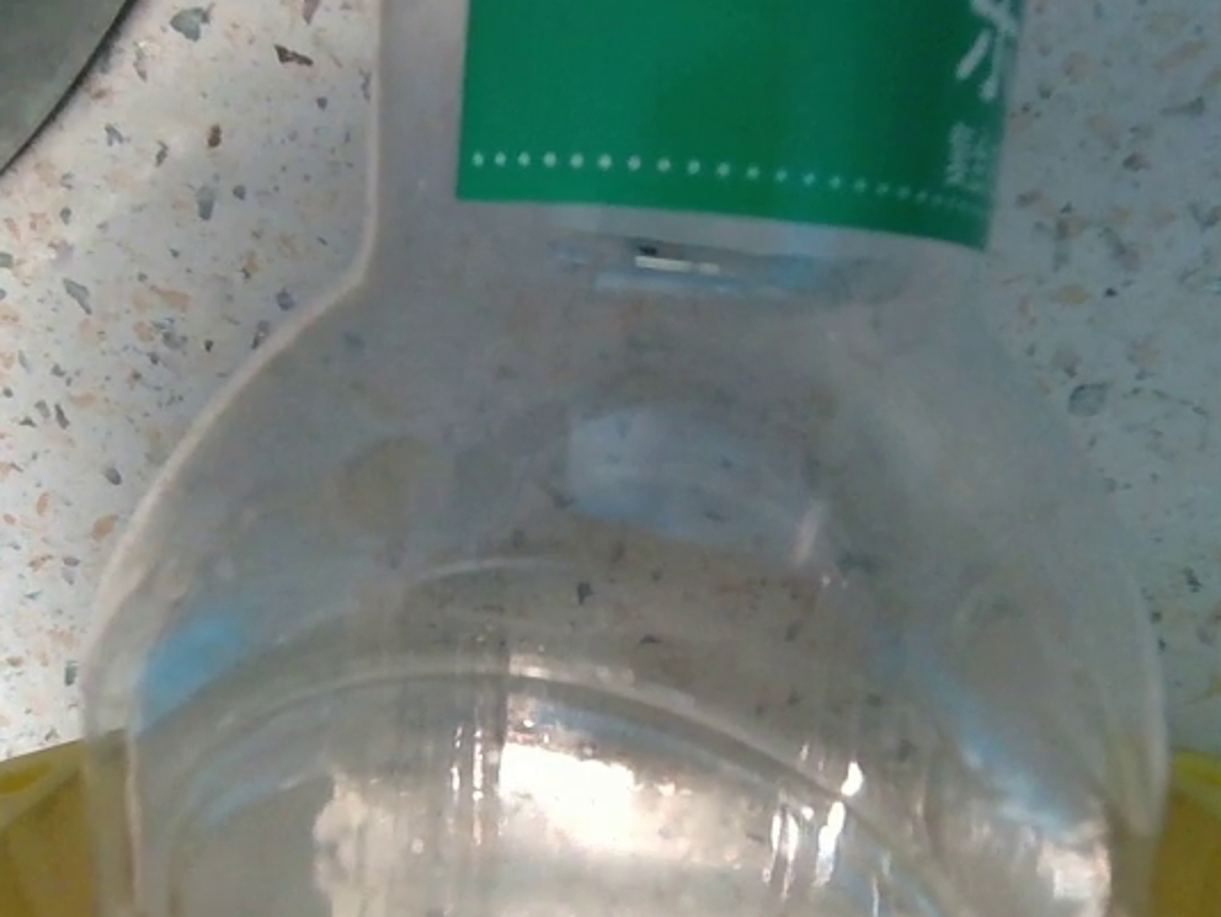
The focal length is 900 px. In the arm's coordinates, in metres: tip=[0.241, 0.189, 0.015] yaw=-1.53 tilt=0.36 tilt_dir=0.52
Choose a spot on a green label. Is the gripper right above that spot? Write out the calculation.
Green label: at (744, 53)
Going straight down, the gripper lands at: (606, 783)
Error right in the picture ~ 0.014 m
Error up in the picture ~ 0.066 m
Picture right, in the arm's axes = (cos(yaw), sin(yaw)) = (cos(-1.53), sin(-1.53)) = (0.041, -0.999)
Picture up, in the arm's axes = (-sin(yaw), cos(yaw)) = (0.999, 0.041)
Move = error right * picture right + error up * picture up = 0.014 * (0.041, -0.999) + 0.066 * (0.999, 0.041) = (0.067, -0.011) m
New position = tip + move = (0.241, 0.189) + (0.067, -0.011) = (0.308, 0.178) m
Length of the move = sqrt(0.067**2 + (-0.011)**2) = 0.068 m
Lined up (within 0.02 m)? 0.068 >= 0.02, so no
